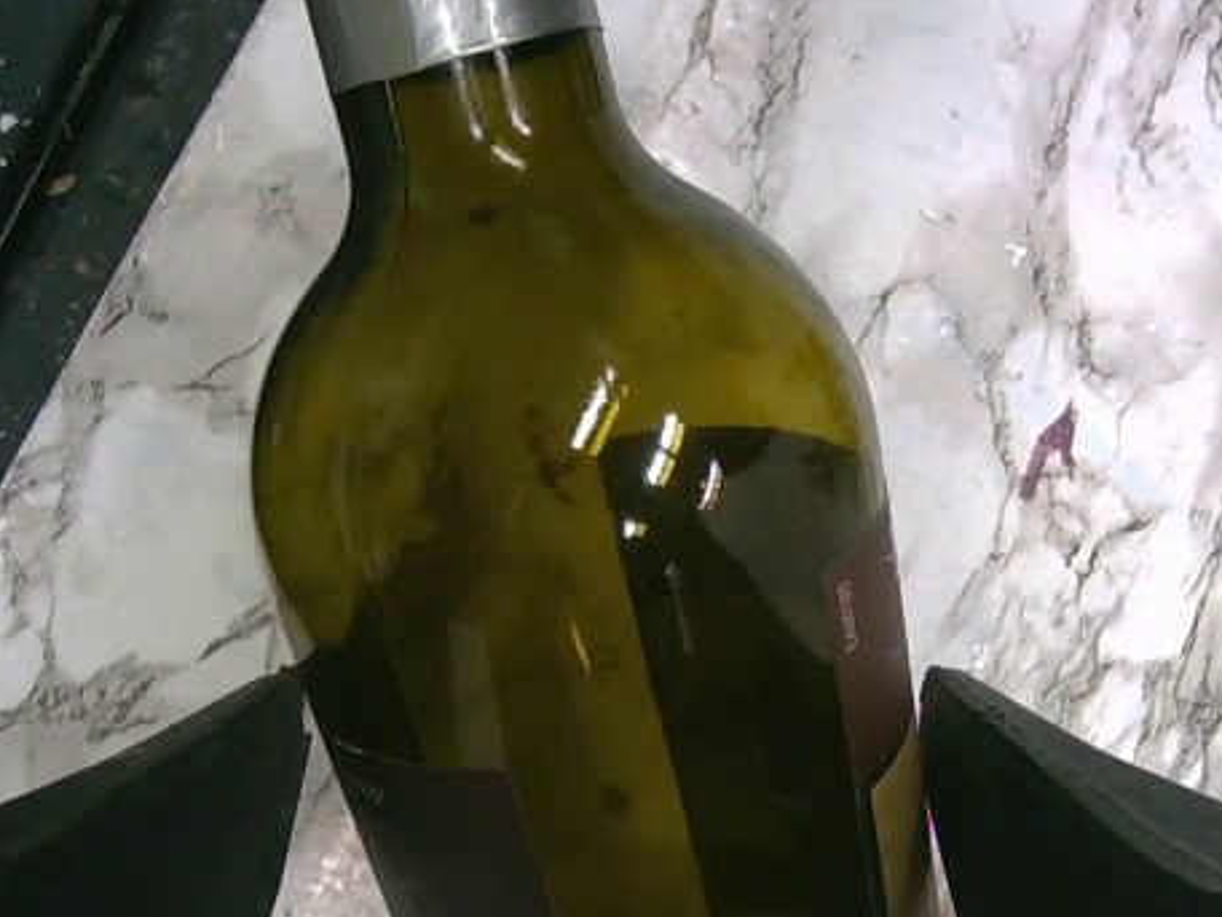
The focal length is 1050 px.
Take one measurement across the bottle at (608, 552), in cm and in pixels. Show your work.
Physical size ≈ 6.7 cm
Endpoints: (276, 597), (887, 516)
Size in pixels = √((887 − 276)² + (597 − 516)²) = 616 px
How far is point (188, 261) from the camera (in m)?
0.21
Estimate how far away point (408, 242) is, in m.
0.10
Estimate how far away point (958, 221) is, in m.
0.26
